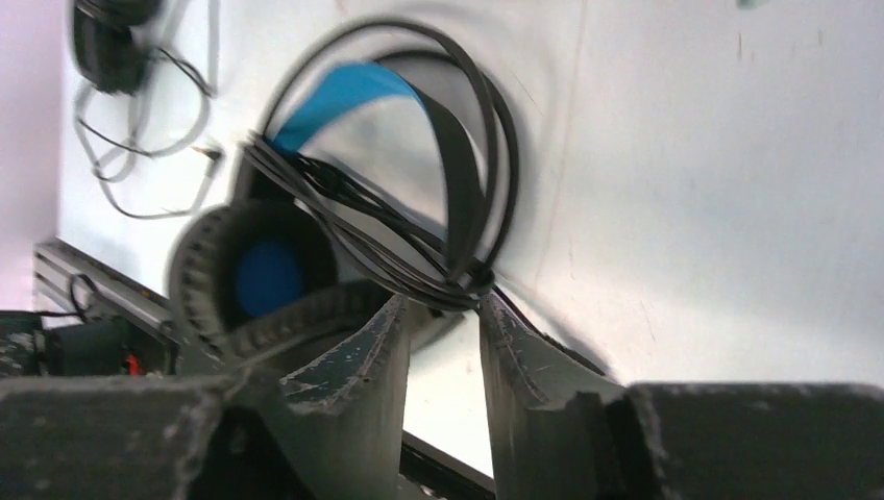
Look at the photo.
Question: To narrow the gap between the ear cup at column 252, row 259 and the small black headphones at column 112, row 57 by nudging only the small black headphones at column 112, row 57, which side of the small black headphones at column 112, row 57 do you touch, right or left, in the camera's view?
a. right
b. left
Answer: b

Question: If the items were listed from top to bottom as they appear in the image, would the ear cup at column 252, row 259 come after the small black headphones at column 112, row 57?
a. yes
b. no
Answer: a

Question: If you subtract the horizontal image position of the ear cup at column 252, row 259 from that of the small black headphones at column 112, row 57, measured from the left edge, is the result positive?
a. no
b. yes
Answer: a

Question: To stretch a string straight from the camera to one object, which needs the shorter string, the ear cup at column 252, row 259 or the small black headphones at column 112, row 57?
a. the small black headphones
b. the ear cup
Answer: b

